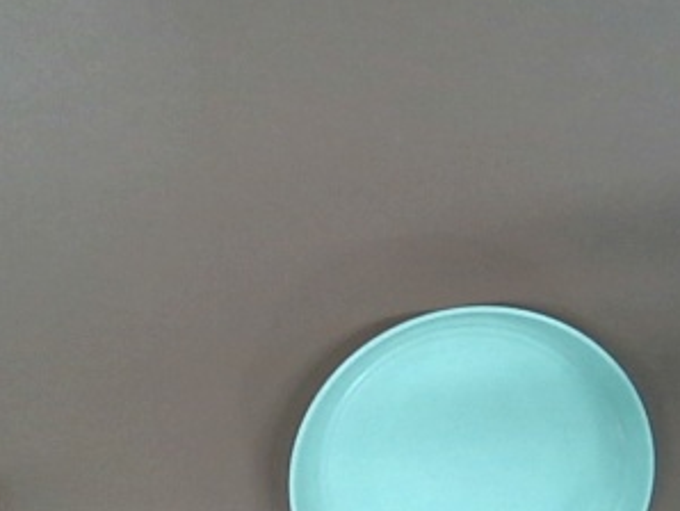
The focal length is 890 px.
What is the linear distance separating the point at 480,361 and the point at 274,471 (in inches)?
5.09

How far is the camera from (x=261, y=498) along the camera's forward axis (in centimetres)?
48.8

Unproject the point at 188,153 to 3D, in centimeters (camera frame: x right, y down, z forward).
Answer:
(-7.7, -5.0, 45.4)

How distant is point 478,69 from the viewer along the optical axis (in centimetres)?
45.4

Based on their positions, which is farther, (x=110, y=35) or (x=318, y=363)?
(x=318, y=363)

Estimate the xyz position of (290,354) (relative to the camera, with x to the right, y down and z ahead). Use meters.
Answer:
(-0.027, 0.054, 0.475)

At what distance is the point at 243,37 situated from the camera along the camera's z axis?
0.446 m

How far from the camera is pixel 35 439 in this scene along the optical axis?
0.476 m

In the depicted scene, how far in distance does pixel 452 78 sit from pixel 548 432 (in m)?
0.197

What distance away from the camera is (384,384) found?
47.5cm

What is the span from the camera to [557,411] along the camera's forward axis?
0.482 meters

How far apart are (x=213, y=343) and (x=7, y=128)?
149 millimetres

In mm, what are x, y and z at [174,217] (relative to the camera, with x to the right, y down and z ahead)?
(-85, -18, 460)

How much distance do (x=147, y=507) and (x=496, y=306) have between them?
225 mm

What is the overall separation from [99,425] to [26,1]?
0.717 feet

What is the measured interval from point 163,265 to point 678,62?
11.07 inches

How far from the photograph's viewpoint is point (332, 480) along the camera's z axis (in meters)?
0.480

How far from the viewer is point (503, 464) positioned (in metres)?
0.486

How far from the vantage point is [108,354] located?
470 millimetres
